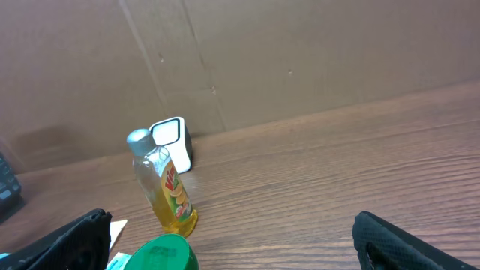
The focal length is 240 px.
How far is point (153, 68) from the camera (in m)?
0.607
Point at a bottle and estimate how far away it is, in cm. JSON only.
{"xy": [155, 172], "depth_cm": 31.3}
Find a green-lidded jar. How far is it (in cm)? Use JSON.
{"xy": [166, 254], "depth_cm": 22.6}
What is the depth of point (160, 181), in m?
0.317
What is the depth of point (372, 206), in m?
0.309
